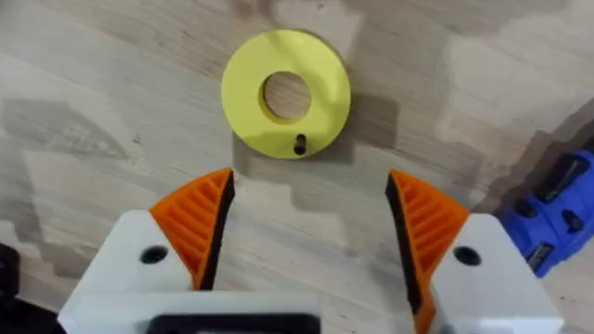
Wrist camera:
Operator: In the actual world, the surface at (265,262) is how far from the surface at (551,114), in millimetres?
Robot: 252 mm
Operator: How much distance separates the camera from the surface at (436,57), in millimetres?
Robot: 227 mm
Operator: What's the z-distance of the surface at (551,114) from the camera, in millimetres?
Robot: 234 mm
Operator: Please report the distance between the lens and the surface at (301,22). I need it in millimetres.
Robot: 228 mm
